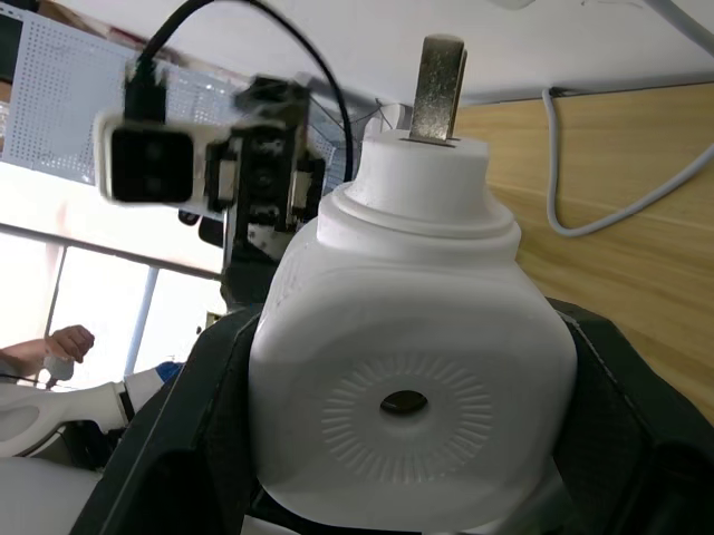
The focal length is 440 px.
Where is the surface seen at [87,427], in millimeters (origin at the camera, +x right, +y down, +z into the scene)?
(-218, 129, 349)

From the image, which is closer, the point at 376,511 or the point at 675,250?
the point at 376,511

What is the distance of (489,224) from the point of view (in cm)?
7.3

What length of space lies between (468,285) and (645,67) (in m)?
0.384

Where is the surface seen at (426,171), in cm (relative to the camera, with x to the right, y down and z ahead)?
(1.1, -1.5, 6.8)

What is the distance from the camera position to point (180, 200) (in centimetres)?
23.5

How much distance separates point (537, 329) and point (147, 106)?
8.82 inches

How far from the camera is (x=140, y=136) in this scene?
219 mm

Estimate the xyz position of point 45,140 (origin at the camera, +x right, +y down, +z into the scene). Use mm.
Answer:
(-841, -346, 1158)

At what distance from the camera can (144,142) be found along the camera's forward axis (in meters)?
0.220

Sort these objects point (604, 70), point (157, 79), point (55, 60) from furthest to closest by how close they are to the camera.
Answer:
point (55, 60) → point (604, 70) → point (157, 79)

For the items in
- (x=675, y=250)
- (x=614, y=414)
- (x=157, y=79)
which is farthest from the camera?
(x=675, y=250)

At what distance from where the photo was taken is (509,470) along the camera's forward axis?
0.268ft

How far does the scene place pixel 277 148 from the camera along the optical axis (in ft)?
0.743

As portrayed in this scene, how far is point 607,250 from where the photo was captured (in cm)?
35.5

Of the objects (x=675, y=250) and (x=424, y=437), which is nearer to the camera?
(x=424, y=437)

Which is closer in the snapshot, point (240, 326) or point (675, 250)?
point (240, 326)

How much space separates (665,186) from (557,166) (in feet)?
0.409

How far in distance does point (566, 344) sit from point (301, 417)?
46mm

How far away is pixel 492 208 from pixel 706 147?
0.325 meters

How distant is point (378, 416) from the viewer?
0.077 meters

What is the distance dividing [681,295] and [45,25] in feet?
4.676

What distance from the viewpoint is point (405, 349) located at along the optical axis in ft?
0.229
